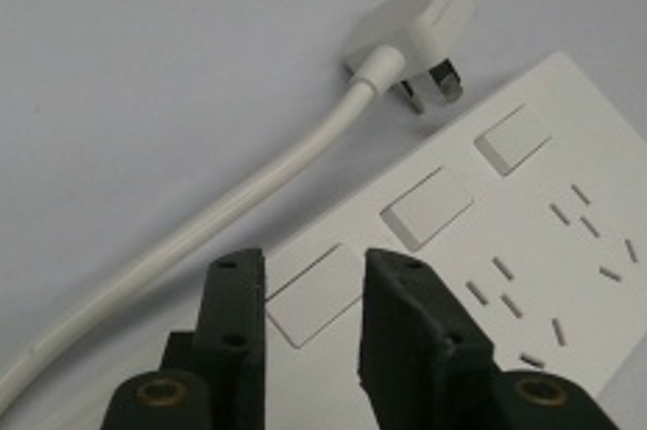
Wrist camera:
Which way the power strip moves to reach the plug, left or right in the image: left.
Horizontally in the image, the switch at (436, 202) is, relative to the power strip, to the left.
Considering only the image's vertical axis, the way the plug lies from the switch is up.
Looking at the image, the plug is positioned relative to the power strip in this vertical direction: up.
